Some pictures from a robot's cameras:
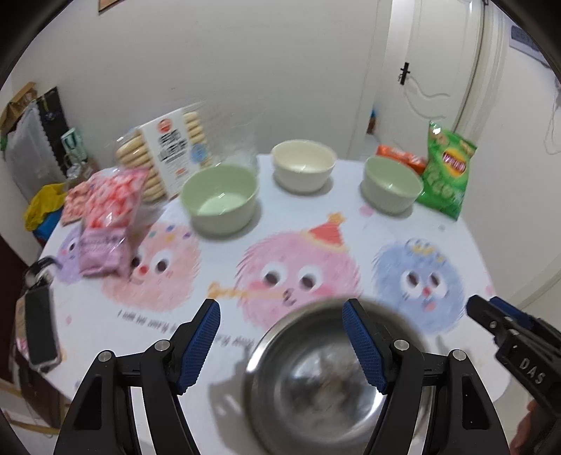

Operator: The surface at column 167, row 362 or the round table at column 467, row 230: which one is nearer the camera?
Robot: surface at column 167, row 362
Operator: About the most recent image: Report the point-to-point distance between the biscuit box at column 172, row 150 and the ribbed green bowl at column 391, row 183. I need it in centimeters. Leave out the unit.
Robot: 41.5
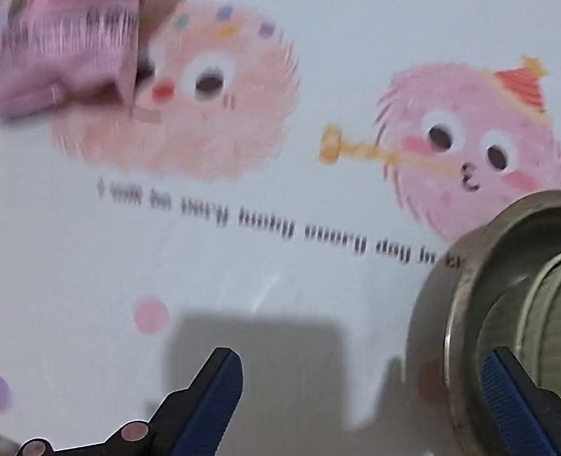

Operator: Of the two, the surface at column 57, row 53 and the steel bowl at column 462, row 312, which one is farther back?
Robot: surface at column 57, row 53
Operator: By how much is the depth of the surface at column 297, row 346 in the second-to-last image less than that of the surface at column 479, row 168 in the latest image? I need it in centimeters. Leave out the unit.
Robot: 3.5
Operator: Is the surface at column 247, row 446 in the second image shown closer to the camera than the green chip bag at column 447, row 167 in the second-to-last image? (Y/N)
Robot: Y
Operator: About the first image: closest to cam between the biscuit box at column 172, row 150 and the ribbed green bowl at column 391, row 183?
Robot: biscuit box
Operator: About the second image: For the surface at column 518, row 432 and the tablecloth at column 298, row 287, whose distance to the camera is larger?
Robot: tablecloth at column 298, row 287
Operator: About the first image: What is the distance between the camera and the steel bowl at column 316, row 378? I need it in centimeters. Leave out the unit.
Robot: 19.7
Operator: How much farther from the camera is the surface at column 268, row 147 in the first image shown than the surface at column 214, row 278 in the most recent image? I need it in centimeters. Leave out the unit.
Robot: 78.8
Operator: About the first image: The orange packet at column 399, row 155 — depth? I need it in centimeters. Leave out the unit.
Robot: 38.5
